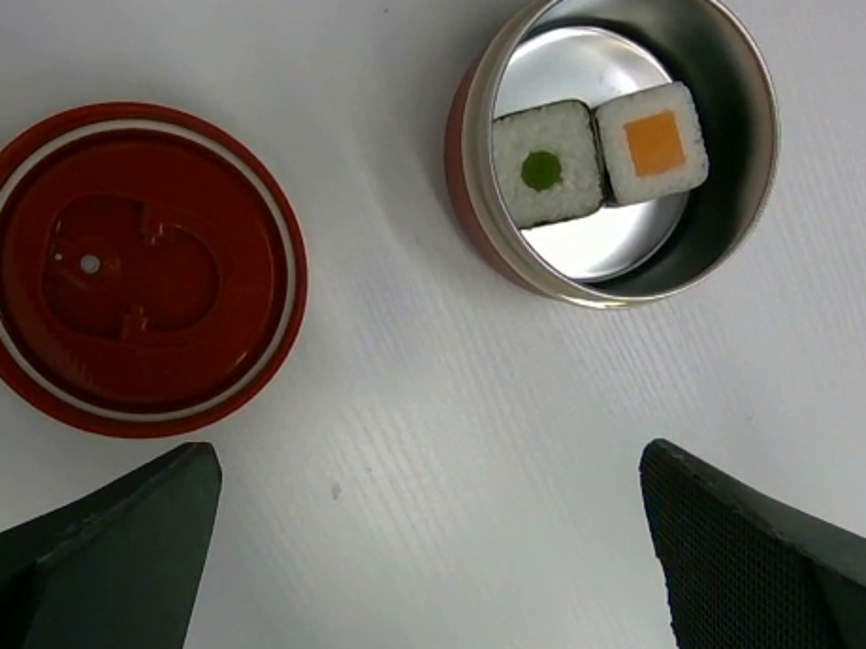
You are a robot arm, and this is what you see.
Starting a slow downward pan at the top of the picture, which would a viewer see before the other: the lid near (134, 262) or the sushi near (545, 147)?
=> The sushi
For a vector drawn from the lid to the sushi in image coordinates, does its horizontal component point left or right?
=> Right
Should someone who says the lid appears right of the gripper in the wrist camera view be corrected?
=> Yes
